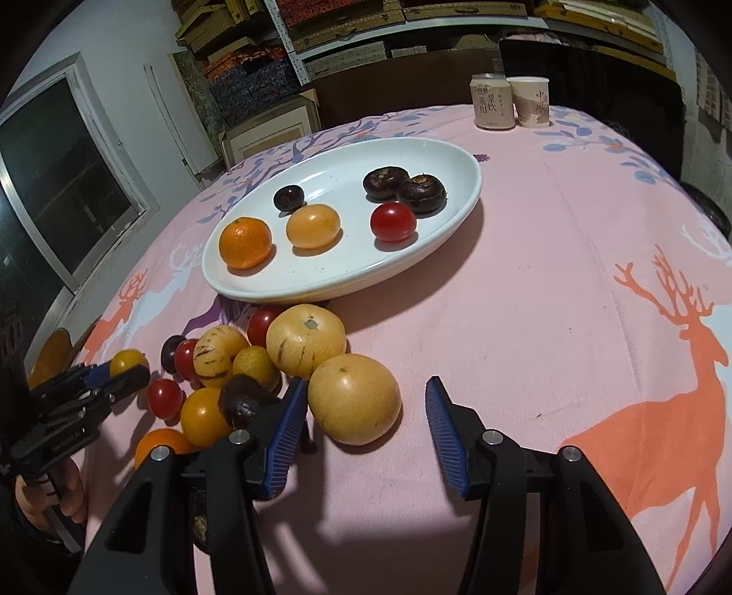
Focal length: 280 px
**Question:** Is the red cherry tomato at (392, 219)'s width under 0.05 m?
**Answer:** yep

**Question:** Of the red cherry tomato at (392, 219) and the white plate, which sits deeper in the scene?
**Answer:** the white plate

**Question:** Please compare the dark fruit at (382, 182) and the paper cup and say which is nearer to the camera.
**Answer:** the dark fruit

